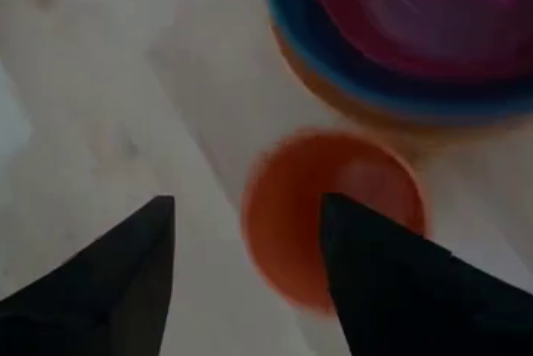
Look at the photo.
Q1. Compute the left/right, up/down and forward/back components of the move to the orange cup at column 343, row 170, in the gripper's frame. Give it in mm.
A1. 74 mm to the right, 68 mm down, 165 mm forward

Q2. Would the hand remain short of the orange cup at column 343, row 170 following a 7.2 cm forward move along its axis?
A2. yep

